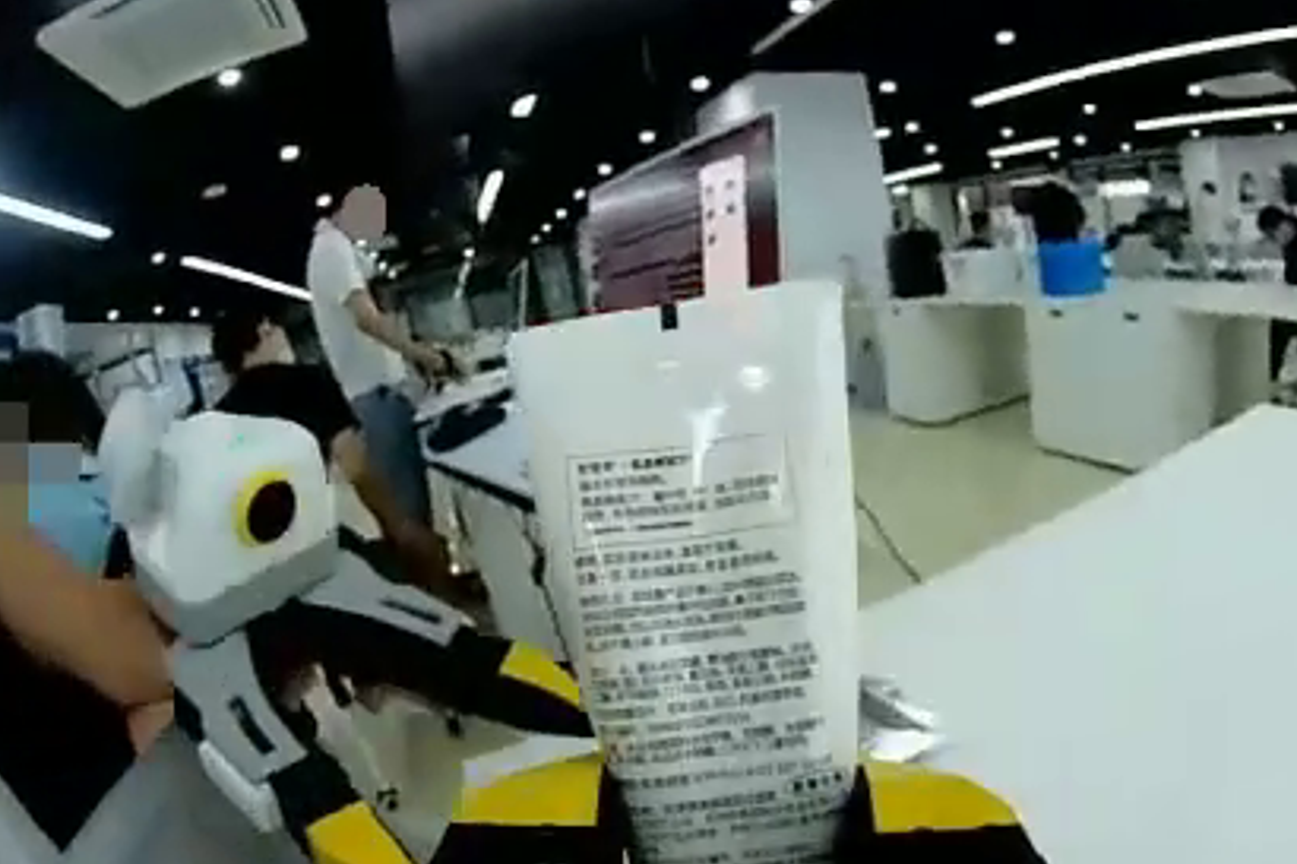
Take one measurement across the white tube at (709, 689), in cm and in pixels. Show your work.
Actual size ~ 4.0 cm
Edges: (588, 698), (856, 679)
Size in the image = sqrt((856 - 588)**2 + (698 - 679)**2) = 269 px
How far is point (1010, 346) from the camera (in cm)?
379.2
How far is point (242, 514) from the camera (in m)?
0.170
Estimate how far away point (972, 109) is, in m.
4.906
